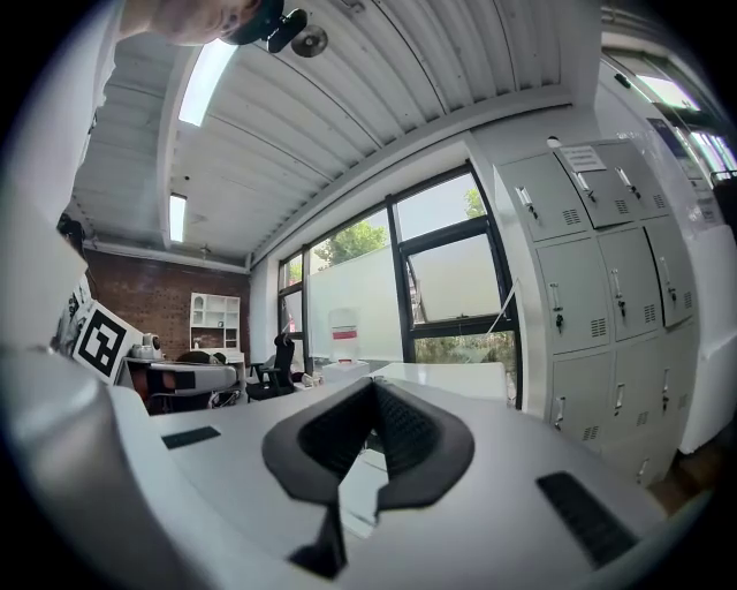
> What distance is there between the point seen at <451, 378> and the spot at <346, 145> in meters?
2.16 m.
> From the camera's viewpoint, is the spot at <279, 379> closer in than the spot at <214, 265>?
Yes.
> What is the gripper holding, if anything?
Nothing that can be seen
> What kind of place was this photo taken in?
An office or workroom
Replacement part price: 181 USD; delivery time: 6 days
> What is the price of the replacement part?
The replacement part costs 181 USD.
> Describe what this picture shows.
A fisheye view from a gripper shows a room with grey lockers, large dark-framed windows, a brick wall, desks and a ribbed white ceiling.
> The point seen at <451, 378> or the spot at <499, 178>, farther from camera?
The spot at <499, 178>.
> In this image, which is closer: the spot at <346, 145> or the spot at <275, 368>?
The spot at <346, 145>.
